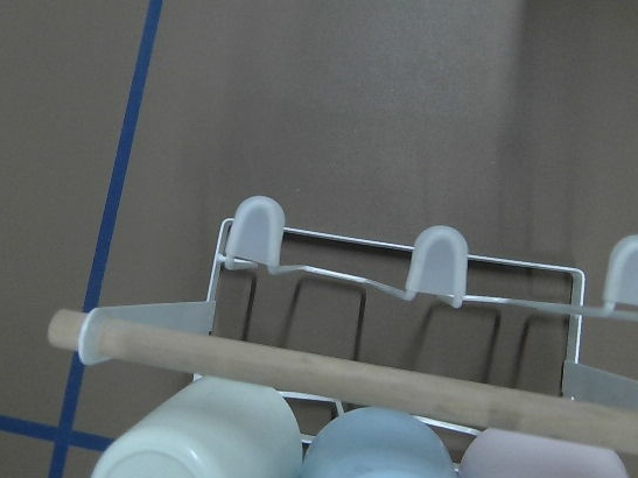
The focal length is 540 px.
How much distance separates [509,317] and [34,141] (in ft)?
1.125

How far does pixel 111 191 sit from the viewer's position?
1.206 feet

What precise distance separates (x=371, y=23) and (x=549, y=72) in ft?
0.401

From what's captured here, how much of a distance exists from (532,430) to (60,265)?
0.314 meters

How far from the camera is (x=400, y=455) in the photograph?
20.6cm

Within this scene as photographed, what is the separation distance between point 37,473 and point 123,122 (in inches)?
9.55

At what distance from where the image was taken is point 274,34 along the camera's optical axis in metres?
0.374

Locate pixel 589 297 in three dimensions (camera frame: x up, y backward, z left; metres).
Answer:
(-0.037, -0.342, -0.169)

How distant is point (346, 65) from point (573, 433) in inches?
10.79

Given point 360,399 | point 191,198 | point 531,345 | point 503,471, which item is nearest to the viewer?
point 360,399

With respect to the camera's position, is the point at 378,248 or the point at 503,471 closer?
the point at 503,471

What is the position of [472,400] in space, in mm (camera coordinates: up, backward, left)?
(-51, -170, -48)

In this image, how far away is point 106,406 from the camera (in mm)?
352

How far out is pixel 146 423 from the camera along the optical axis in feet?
0.665

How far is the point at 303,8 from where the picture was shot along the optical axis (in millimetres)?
374

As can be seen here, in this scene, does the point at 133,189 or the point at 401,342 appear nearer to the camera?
the point at 401,342

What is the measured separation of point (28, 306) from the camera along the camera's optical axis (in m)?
0.362

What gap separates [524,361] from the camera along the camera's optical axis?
33.9 centimetres

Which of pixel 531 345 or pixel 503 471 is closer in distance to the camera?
pixel 503 471

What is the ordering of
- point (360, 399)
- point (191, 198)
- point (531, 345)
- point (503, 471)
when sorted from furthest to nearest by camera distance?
1. point (191, 198)
2. point (531, 345)
3. point (503, 471)
4. point (360, 399)

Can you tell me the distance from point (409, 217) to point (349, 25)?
5.49 inches

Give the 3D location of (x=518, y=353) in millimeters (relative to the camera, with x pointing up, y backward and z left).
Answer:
(-71, -339, -124)

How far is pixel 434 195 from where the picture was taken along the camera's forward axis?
1.164ft
